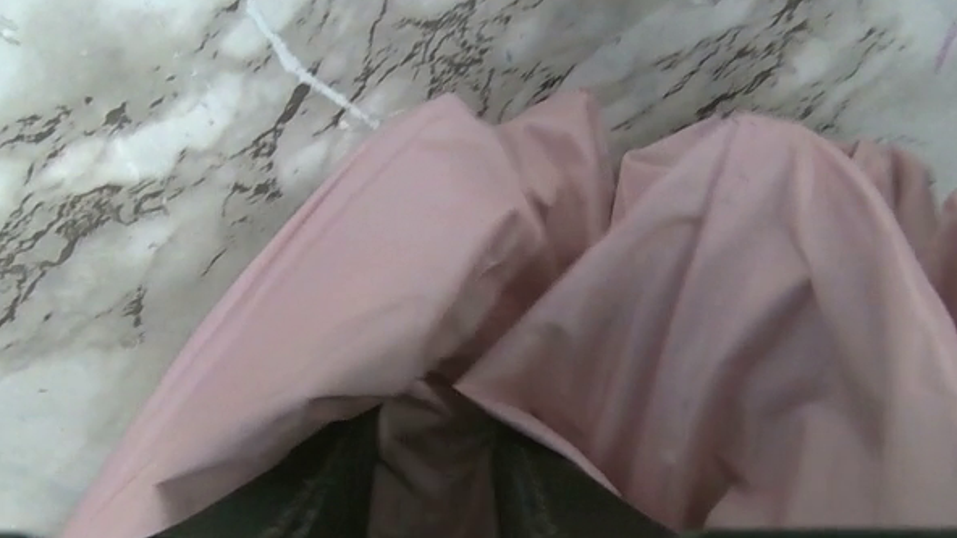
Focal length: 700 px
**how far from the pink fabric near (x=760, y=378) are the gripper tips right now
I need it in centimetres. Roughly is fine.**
about 7 centimetres

